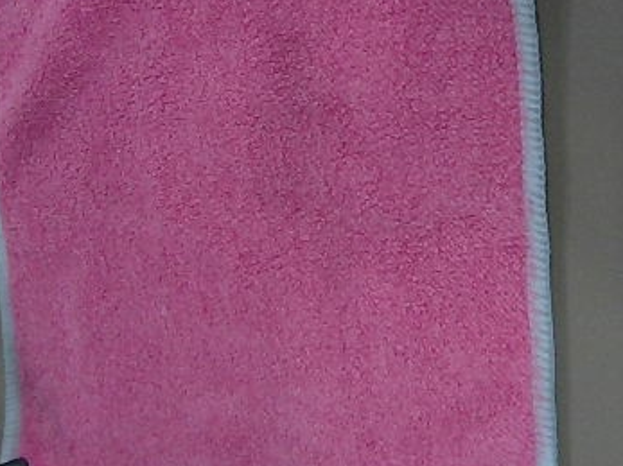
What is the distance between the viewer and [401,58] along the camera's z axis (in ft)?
0.786

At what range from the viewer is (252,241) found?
0.285 m

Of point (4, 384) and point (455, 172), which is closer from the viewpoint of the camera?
point (455, 172)

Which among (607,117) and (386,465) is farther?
(386,465)

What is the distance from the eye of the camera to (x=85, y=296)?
1.116ft

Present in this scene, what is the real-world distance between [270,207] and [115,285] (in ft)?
0.279

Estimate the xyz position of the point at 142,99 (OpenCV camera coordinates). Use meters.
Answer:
(-0.061, -0.049, 0.304)

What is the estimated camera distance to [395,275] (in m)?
0.254

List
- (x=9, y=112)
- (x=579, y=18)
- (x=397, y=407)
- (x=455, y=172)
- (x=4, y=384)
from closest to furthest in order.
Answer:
(x=579, y=18) < (x=455, y=172) < (x=397, y=407) < (x=9, y=112) < (x=4, y=384)

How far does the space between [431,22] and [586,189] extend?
6.5 cm

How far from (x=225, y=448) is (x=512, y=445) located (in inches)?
4.51

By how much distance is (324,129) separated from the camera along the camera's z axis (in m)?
0.260

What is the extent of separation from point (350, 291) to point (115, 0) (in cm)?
13.7

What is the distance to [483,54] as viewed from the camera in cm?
22.4

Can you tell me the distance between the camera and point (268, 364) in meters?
0.291

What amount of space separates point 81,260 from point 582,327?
0.657 feet

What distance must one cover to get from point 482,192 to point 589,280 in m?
0.038

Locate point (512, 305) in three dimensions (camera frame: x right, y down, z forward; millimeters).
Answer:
(57, 21, 233)

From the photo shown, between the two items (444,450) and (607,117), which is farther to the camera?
(444,450)

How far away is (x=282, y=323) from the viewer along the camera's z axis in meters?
0.284

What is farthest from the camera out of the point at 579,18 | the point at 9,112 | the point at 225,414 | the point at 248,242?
the point at 9,112

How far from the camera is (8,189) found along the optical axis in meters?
0.358

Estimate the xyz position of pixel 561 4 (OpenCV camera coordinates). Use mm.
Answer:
(67, -61, 213)
